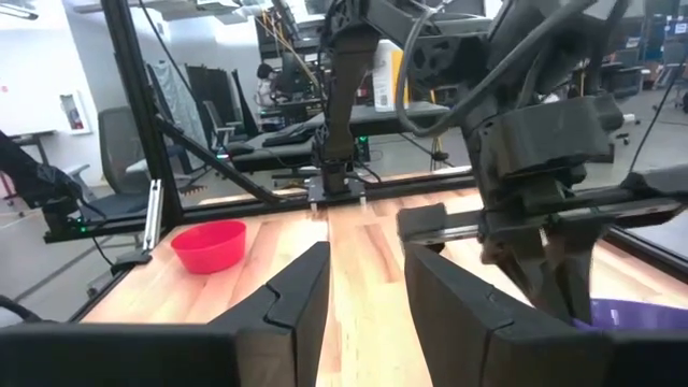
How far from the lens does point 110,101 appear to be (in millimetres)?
3724

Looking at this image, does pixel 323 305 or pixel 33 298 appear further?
pixel 33 298

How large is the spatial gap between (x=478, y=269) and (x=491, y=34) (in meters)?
0.302

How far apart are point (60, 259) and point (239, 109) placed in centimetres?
236.9

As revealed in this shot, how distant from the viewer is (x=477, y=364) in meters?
0.063

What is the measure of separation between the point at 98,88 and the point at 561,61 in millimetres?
4521

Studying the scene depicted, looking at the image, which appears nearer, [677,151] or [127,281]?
[127,281]

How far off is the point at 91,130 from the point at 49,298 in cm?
220.6

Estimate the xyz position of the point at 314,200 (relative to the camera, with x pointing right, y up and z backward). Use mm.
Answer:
(-57, -11, -742)

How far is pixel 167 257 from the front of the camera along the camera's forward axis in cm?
60.3

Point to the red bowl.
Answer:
(210, 246)

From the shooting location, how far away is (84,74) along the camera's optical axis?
11.765ft

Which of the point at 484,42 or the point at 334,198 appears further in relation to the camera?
the point at 334,198

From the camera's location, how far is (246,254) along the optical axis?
57.9cm

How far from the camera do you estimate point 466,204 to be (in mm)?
671

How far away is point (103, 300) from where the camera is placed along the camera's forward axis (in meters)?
0.488

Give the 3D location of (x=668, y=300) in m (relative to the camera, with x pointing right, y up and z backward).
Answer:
(0.337, -0.108, -0.357)

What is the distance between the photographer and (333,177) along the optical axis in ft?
2.500
